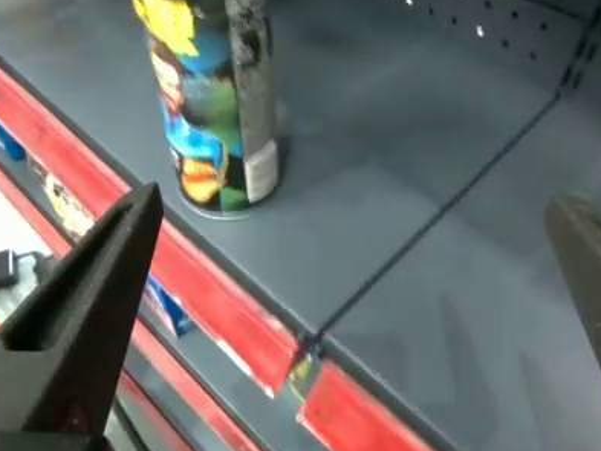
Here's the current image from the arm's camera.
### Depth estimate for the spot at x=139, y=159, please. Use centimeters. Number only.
34.9

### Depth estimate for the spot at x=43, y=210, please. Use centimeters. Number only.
86.7

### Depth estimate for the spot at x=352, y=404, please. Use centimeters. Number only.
25.1

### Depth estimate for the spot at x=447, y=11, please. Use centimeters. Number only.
42.2

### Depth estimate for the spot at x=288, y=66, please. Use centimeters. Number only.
41.7

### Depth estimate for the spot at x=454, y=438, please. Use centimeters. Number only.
23.3

